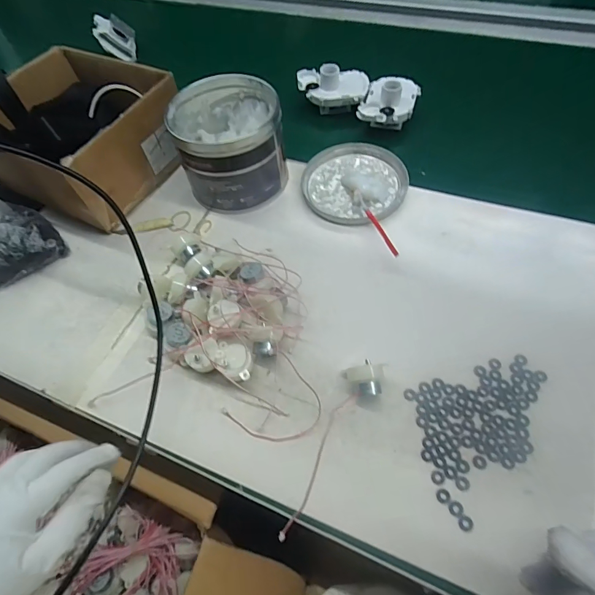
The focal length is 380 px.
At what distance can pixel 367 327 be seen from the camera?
38.4 cm

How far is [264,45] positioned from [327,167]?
774 mm

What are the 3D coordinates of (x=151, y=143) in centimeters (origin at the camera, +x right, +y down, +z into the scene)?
(-18.0, -19.0, 47.1)

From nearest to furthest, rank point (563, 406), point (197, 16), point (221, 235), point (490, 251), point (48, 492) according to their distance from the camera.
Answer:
point (48, 492) → point (563, 406) → point (490, 251) → point (221, 235) → point (197, 16)

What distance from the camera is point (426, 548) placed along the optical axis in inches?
11.29

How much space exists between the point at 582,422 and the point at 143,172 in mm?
531

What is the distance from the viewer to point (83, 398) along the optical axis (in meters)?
0.365

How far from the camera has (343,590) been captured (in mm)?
376

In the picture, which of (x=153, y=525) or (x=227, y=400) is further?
(x=153, y=525)

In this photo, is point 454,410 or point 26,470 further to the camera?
point 454,410

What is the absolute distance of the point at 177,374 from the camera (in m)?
0.369

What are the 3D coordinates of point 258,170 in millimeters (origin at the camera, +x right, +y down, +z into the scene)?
(-46, -148, 446)

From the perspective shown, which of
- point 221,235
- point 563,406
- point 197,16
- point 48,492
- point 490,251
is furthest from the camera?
point 197,16

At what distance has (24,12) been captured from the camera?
3.744 ft

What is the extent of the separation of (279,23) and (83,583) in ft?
3.990

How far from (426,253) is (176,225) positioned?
11.76 inches

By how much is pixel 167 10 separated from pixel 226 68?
20.2 cm

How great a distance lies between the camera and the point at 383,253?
16.54 inches

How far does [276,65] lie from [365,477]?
1114 millimetres

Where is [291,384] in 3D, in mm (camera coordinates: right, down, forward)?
(-6, 82, 358)

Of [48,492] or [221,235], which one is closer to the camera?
[48,492]

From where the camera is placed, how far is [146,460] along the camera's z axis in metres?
0.387

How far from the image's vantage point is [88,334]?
40.4cm
